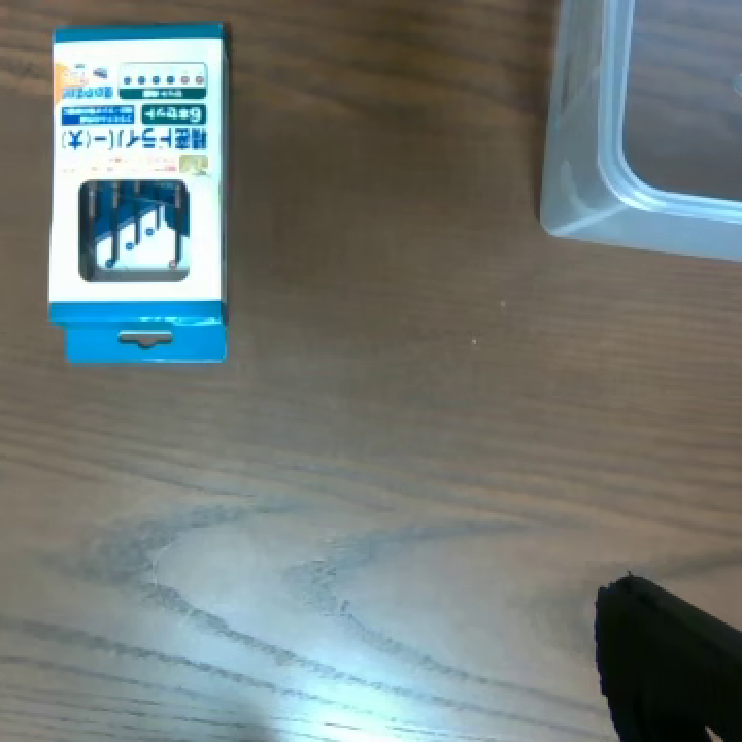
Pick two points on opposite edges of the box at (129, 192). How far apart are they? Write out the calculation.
Actual span ≈ 7.5 cm
Endpoints: (52, 192), (223, 192)
Span in pixels = 223 − 52 = 171 px
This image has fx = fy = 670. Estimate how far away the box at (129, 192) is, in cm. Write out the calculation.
Depth = focal length × actual span / span in pixels = 670 × 7.5 / 171 = 29.4 cm
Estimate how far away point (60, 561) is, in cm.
31.3
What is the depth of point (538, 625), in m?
0.302
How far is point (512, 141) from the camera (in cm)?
30.7
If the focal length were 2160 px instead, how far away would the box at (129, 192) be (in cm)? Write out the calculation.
Depth = focal length × actual span / span in pixels = 2160 × 7.5 / 171 = 94.7 cm
